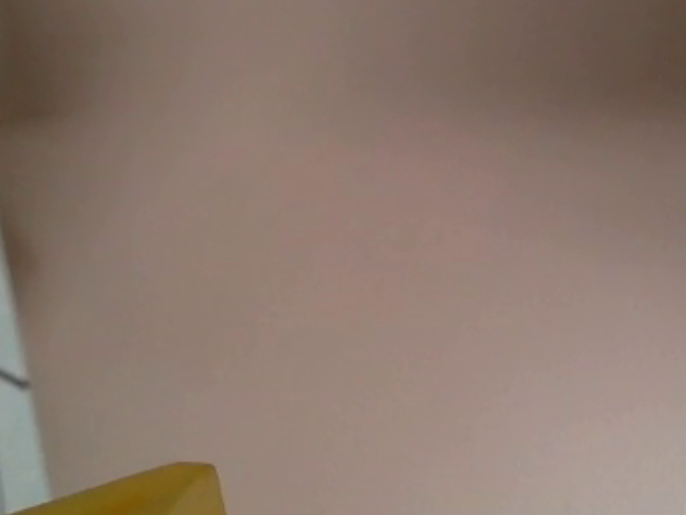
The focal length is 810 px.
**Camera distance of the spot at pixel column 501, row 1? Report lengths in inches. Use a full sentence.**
From the lens, the spot at pixel column 501, row 1 is about 5.4 in away.

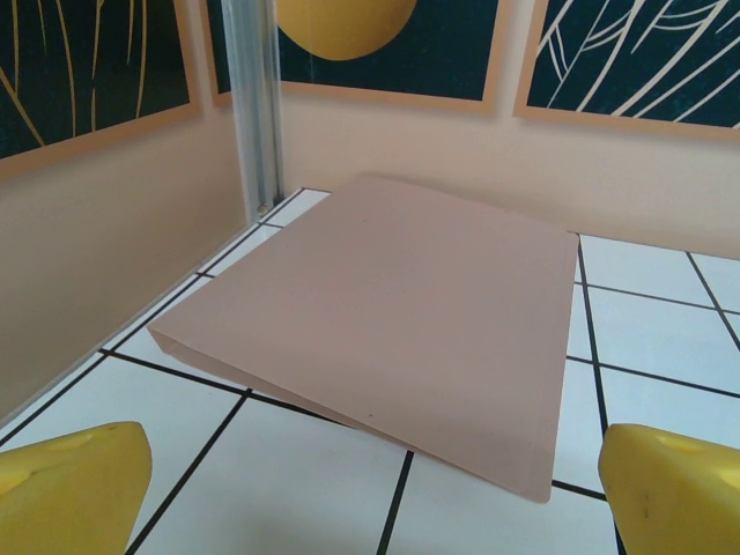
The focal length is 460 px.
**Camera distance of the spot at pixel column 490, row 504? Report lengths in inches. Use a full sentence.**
From the lens, the spot at pixel column 490, row 504 is about 8.4 in away.

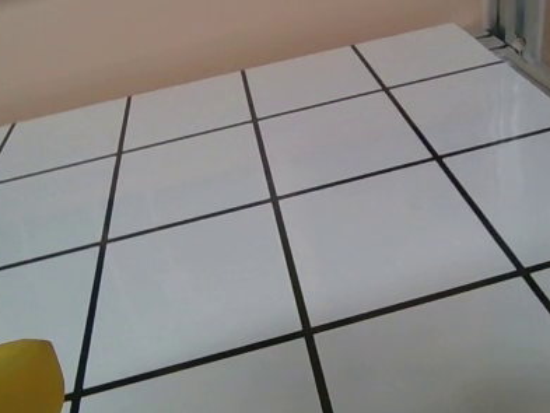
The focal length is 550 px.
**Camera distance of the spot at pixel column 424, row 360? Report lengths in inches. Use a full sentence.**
From the lens, the spot at pixel column 424, row 360 is about 8.7 in away.

